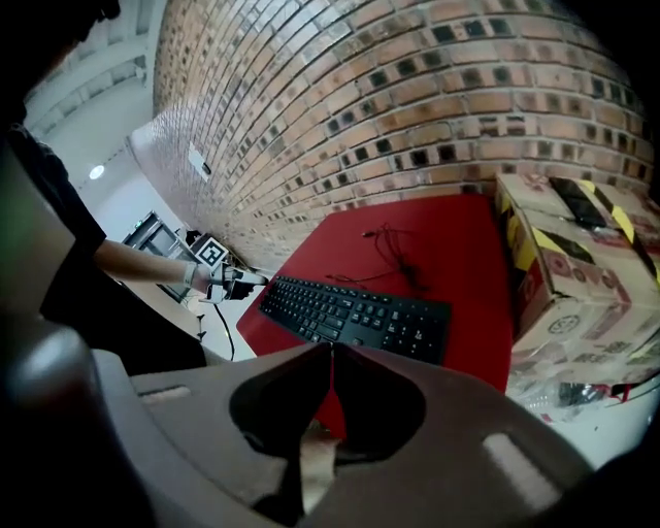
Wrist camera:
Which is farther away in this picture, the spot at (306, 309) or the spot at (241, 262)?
the spot at (241, 262)

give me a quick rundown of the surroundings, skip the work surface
It's an indoor space with a brick wall that looks curved through the wide-angle lens, and a pale ceiling at upper left. Someone in dark clothes is on the left with an arm reaching in, and the gripper jaws fill the bottom of the view.

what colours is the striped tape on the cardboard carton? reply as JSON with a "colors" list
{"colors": ["yellow", "black"]}

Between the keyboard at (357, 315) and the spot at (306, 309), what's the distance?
0.118 m

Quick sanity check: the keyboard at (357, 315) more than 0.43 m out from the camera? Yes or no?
no

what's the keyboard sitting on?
The keyboard is on a red surface.

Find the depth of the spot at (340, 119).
0.385 m

